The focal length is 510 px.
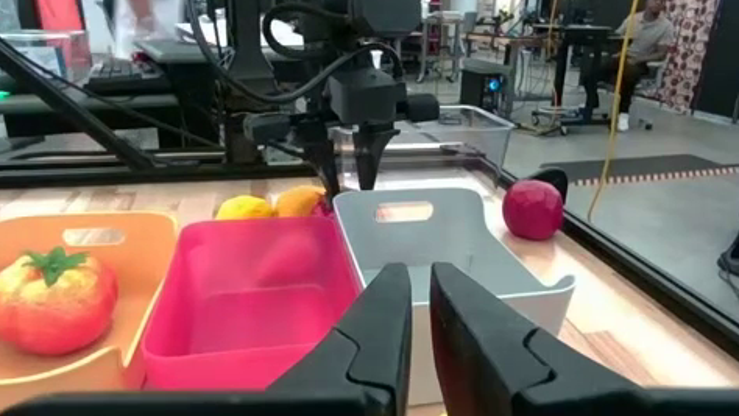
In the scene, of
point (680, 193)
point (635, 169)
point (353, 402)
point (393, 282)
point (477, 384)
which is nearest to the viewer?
point (353, 402)

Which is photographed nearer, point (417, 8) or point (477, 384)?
point (477, 384)

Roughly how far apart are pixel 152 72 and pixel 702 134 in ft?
17.146

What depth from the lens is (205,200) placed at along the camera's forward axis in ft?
2.124

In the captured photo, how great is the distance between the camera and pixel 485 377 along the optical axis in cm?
6.7

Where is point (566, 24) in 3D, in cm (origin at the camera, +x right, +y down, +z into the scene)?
(177.6, -165.6, 451.6)

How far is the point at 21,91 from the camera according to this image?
0.915 meters

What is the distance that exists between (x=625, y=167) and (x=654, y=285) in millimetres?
3721

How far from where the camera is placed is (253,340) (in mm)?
382

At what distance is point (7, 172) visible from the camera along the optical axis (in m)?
0.674

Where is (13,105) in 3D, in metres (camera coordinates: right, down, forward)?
(-0.610, -0.176, 0.859)

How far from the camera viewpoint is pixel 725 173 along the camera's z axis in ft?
12.057

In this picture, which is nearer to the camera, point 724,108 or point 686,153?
point 686,153

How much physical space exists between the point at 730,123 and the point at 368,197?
6129 mm

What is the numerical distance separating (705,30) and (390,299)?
6614 mm

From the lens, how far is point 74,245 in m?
0.397

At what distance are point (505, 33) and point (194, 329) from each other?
15.873 feet

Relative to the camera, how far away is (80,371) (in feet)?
0.764

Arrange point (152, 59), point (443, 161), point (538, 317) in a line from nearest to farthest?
point (538, 317) → point (443, 161) → point (152, 59)

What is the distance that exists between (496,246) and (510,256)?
2.5 cm

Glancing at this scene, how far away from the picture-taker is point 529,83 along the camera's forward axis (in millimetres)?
5089

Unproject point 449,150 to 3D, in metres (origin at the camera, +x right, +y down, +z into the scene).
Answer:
(0.128, -0.092, 0.804)

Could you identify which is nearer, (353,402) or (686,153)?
(353,402)
